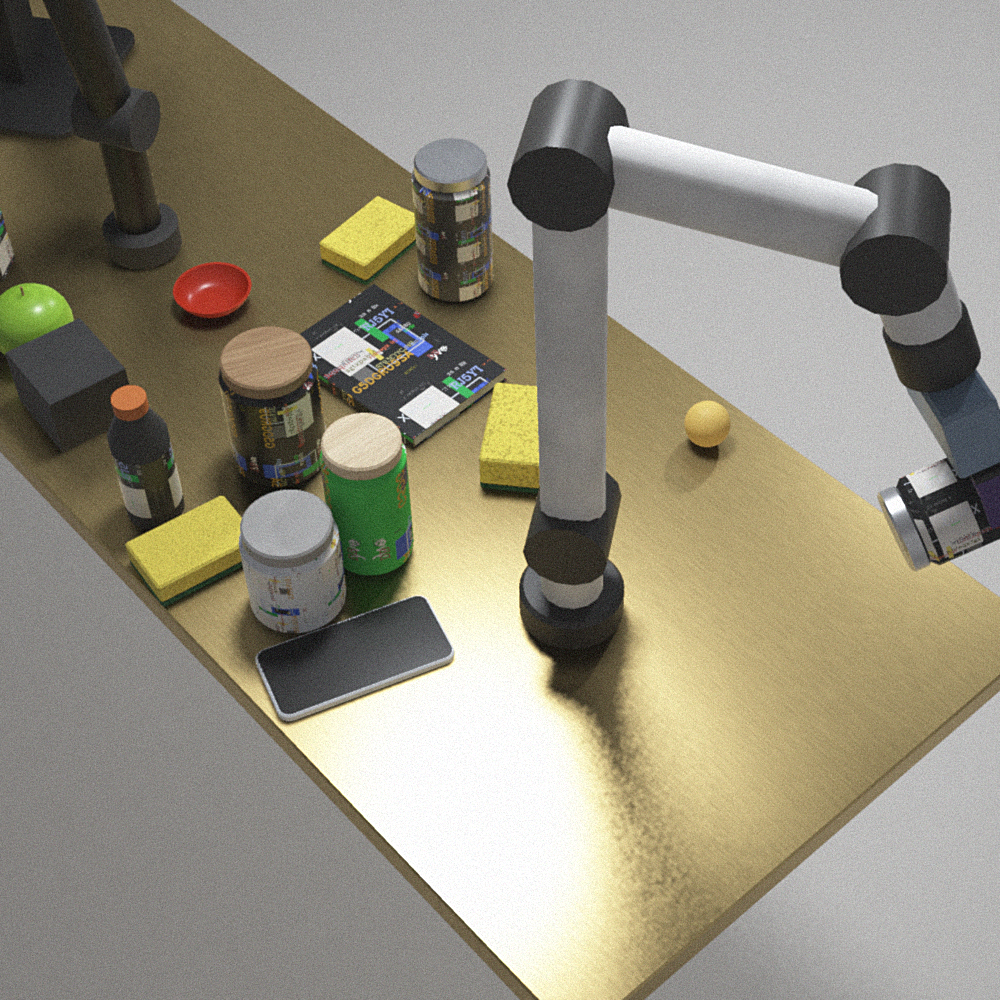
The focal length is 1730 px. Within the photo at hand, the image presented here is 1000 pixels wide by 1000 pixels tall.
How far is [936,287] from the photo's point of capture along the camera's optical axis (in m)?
1.113

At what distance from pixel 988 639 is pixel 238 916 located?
4.057 feet

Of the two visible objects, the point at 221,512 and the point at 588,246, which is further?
the point at 221,512

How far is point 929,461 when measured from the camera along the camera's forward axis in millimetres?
2862

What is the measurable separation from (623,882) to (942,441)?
409 millimetres

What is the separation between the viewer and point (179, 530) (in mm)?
1525

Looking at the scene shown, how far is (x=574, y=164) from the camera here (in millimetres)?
1096

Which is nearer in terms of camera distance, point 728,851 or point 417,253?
point 728,851

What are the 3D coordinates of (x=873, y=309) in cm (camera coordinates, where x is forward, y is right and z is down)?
(113.7, 24.5, -12.5)

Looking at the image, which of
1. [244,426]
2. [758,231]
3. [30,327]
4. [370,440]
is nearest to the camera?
[758,231]

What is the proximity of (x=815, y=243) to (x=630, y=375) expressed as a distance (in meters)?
0.572

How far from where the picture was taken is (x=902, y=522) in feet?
4.152

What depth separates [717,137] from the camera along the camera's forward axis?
346.3 cm

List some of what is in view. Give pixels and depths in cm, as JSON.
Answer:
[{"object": "bowl", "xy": [212, 289], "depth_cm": 177.5}, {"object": "ball", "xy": [707, 423], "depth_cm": 158.7}]

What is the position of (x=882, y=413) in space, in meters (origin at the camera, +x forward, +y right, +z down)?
(2.938, 0.649, -0.147)

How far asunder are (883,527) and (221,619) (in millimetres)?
590

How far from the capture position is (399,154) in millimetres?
3446

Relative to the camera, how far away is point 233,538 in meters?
1.518
